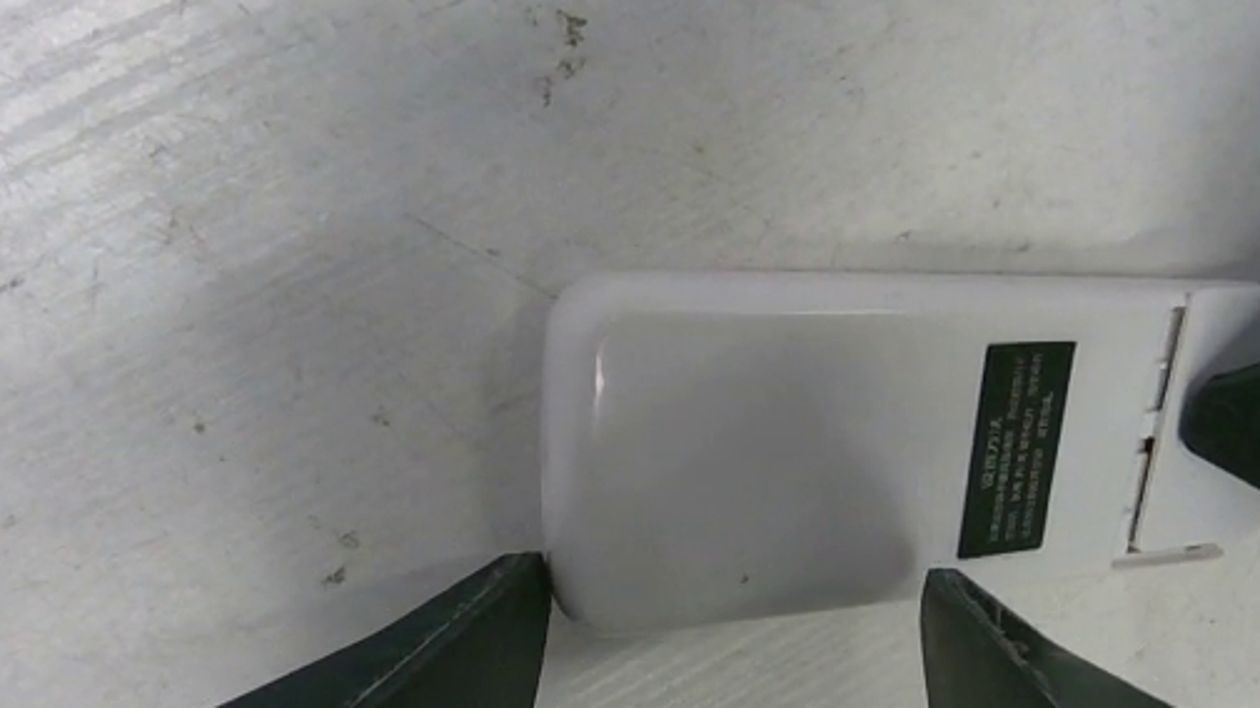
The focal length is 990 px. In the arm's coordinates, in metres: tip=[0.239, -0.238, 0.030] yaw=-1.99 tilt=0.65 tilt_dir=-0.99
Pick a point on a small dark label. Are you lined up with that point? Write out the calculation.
Small dark label: at (1021, 387)
Going straight down, the gripper lands at: (730, 585)
Offset right in the image ≈ 0.048 m
Offset up in the image ≈ 0.026 m
Image right, in the arm's axes = (cos(yaw), sin(yaw)) = (cos(-1.99), sin(-1.99)) = (-0.407, -0.913)
Image up, in the arm's axes = (-sin(yaw), cos(yaw)) = (0.913, -0.407)
Move = offset right × image right + offset up × image up = 0.048 × (-0.407, -0.913) + 0.026 × (0.913, -0.407) = (0.004, -0.054) m
New position = tip + move = (0.239, -0.238) + (0.004, -0.054) = (0.243, -0.292) m
Distance to move = √(0.004² + (-0.054)²) = 0.054 m
Lined up (within 0.02 m)? 0.054 ≥ 0.02, so no
